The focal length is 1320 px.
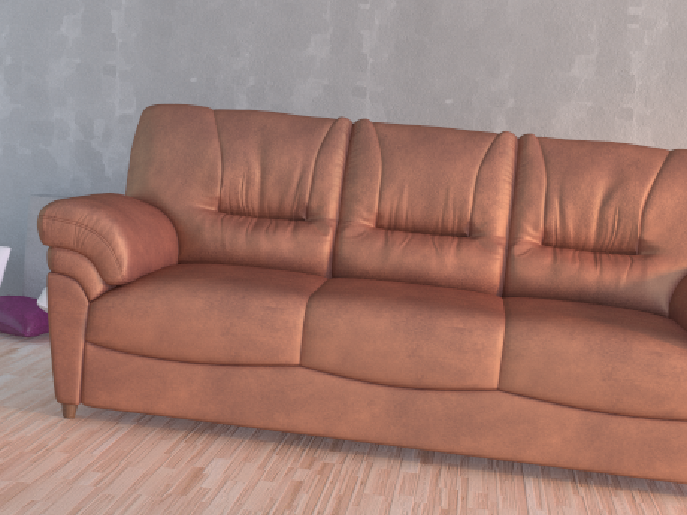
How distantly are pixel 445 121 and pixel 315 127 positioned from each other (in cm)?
101

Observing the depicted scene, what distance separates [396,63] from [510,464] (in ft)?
6.76

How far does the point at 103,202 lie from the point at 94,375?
53 cm

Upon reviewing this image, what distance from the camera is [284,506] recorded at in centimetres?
324

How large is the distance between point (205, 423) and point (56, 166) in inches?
77.6

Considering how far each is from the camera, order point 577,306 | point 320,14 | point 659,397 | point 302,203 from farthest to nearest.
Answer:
point 320,14 > point 302,203 > point 577,306 > point 659,397

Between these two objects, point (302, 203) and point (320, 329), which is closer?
point (320, 329)

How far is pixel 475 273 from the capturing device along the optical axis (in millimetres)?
4288

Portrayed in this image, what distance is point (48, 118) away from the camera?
5.57 metres

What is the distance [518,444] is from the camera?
373 cm

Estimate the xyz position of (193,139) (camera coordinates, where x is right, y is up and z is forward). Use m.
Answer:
(-0.51, 0.40, 4.50)

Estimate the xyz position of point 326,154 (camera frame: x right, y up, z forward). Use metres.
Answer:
(-0.06, 0.34, 4.47)

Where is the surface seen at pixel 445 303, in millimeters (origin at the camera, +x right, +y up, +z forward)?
(292, -134, 3848)

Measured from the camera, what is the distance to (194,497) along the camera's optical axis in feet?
10.6

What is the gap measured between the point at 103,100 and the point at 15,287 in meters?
0.90

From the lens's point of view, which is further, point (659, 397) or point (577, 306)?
point (577, 306)

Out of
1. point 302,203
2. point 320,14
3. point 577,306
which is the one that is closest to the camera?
point 577,306

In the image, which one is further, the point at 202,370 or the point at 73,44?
the point at 73,44

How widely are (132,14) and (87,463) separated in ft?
8.51

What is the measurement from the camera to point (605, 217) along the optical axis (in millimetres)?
4356

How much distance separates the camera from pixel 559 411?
372 cm

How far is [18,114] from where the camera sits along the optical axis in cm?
558

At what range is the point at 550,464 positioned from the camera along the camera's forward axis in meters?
3.73
